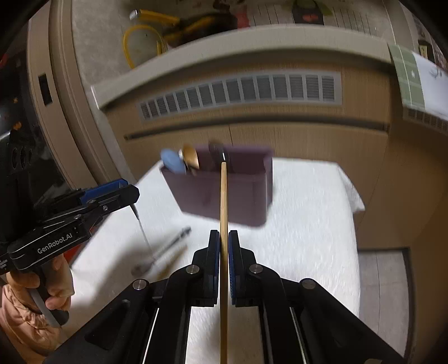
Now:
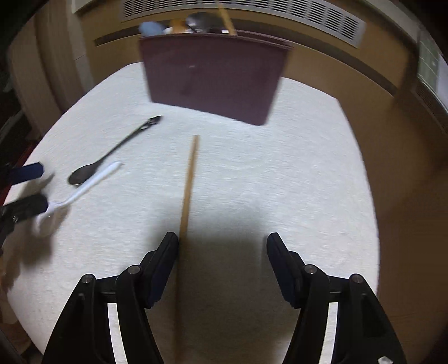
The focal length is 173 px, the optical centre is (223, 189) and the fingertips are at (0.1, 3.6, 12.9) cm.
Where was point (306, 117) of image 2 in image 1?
[302, 205]
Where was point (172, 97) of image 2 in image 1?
[196, 207]
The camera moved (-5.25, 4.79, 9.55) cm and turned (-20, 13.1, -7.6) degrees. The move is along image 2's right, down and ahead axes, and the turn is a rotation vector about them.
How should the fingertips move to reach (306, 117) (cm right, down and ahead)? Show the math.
In image 1: (302, 205)
Lens distortion: too large to triangulate
Depth ~ 23.0 cm
Right of the camera ~ 13.1 cm
Down from the camera ~ -11.3 cm
Offset = (right, down, depth) - fingertips = (13.1, -11.3, 23.0) - (0.1, 3.6, 12.9) = (13.0, -14.9, 10.1) cm
Between the fingers? no
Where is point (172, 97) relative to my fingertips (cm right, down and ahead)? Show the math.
In image 1: (196, 207)
Lens distortion: too large to triangulate
Depth ~ 20.5 cm
Right of the camera ~ -7.0 cm
Down from the camera ~ -12.7 cm
Offset = (right, down, depth) - fingertips = (-7.0, -12.7, 20.5) - (0.1, 3.6, 12.9) = (-7.1, -16.3, 7.6) cm
Between the fingers? no
